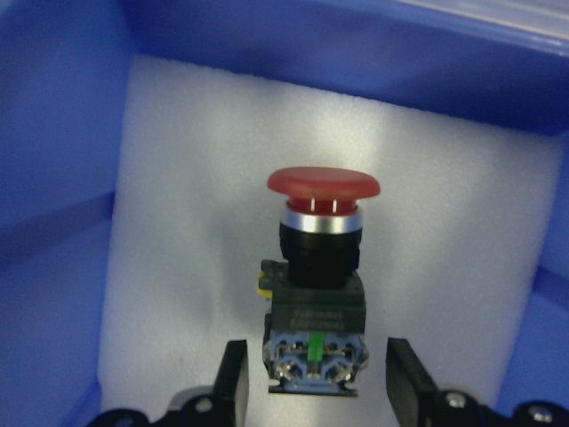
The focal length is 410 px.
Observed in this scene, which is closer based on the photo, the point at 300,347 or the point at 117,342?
the point at 300,347

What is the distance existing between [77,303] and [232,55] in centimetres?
10.6

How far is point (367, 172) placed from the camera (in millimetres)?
169

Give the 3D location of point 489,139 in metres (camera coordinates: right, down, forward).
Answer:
(0.082, -0.030, 0.168)

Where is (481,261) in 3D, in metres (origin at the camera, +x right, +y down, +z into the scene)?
(0.083, 0.021, 0.176)

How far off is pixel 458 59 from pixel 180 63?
100 millimetres

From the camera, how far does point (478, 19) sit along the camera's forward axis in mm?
120

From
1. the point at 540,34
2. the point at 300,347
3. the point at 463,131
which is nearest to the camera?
the point at 540,34

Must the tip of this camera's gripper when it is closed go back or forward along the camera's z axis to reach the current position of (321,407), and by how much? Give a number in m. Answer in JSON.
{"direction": "forward", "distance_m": 0.027}

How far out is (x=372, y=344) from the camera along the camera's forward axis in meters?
0.18

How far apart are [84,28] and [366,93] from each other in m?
0.10

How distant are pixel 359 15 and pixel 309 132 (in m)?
0.05

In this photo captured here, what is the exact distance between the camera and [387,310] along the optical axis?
0.18 meters

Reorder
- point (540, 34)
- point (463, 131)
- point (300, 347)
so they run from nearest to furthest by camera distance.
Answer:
point (540, 34) → point (300, 347) → point (463, 131)

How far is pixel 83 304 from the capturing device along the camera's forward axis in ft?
0.50

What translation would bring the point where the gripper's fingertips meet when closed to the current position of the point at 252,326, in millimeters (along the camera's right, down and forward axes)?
(-27, -8, 19)

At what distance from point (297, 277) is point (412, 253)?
0.06 meters

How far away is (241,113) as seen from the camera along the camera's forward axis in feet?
0.54

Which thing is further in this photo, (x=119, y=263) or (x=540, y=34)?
(x=119, y=263)

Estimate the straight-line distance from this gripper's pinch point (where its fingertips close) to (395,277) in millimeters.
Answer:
49

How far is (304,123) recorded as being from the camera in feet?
0.54

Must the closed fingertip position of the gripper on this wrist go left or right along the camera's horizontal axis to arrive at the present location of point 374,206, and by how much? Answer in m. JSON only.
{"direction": "right", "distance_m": 0.025}

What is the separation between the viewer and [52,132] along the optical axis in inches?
4.45

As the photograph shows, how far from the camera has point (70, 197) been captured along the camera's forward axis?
13.0 cm

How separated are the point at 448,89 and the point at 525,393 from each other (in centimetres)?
12.7

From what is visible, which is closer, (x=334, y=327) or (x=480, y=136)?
(x=334, y=327)

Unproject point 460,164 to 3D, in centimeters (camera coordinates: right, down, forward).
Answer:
(7.1, -2.0, 16.9)
